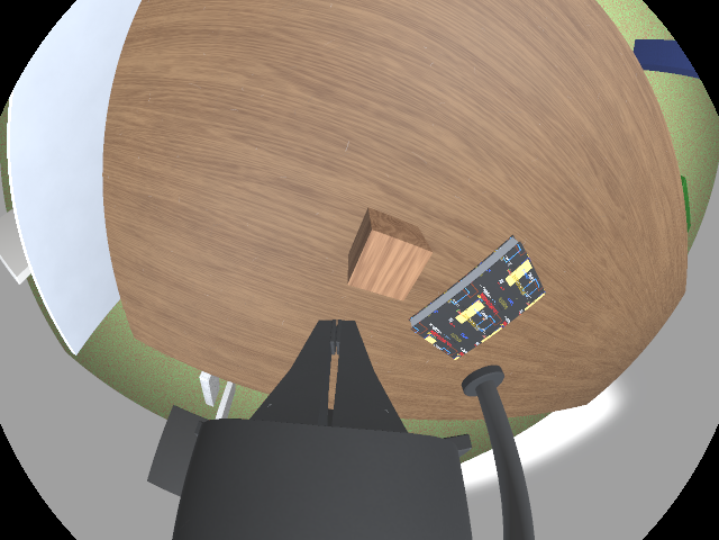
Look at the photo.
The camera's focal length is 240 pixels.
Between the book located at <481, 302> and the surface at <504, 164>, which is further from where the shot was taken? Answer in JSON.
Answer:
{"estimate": "book located at <481, 302>"}
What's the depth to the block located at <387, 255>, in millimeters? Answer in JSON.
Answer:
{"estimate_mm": 197}
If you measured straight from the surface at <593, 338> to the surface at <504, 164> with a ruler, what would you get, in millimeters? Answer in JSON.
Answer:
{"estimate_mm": 563}
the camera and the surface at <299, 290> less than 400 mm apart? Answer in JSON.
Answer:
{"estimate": true}
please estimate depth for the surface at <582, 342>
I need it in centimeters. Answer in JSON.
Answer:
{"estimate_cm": 39.8}
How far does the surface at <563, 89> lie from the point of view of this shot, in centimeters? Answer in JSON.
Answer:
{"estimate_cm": 14.6}
